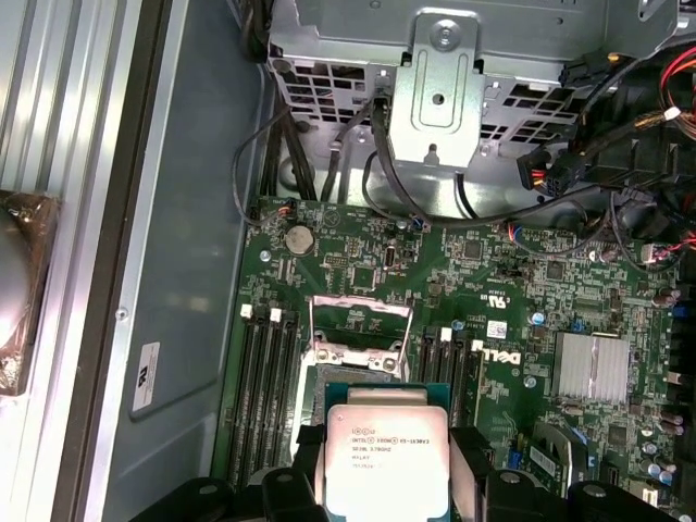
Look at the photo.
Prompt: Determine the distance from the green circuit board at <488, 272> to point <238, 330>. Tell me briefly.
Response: I'd say 18.2 centimeters.

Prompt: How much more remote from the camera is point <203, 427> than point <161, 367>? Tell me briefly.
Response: Roughly 7.9 centimeters farther from the camera.

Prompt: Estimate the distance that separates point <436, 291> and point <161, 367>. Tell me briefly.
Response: Roughly 18.1 centimeters in a straight line.

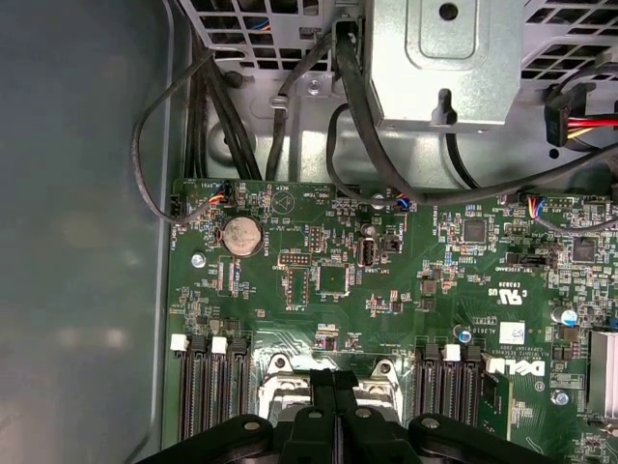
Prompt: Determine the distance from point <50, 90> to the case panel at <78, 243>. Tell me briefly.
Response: I'd say 5.0 centimeters.

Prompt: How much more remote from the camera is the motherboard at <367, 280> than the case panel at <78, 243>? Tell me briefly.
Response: Roughly 7.1 centimeters farther from the camera.

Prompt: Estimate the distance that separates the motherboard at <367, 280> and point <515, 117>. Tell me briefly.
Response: Roughly 12.7 centimeters in a straight line.

